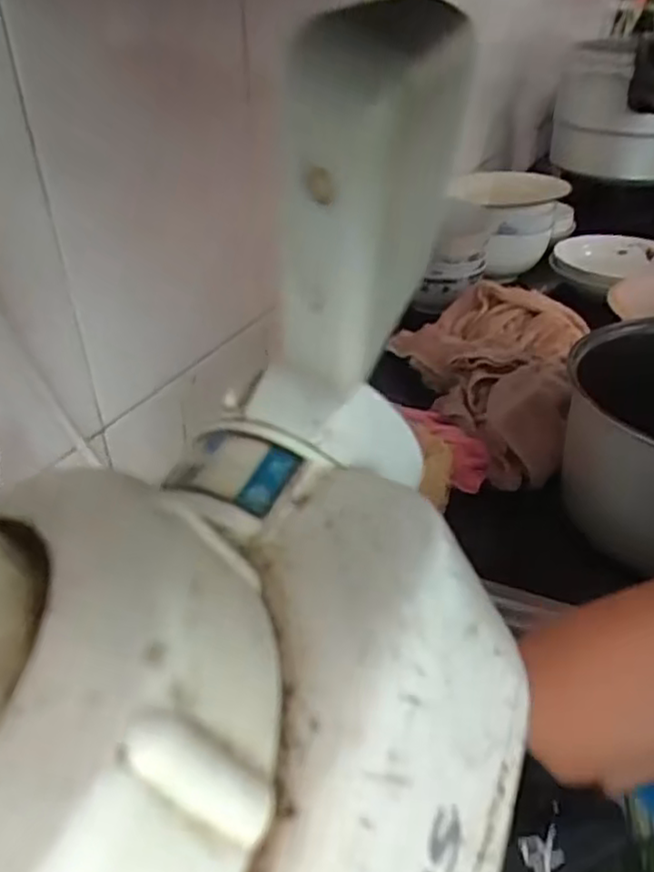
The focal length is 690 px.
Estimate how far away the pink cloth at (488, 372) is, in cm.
61.7
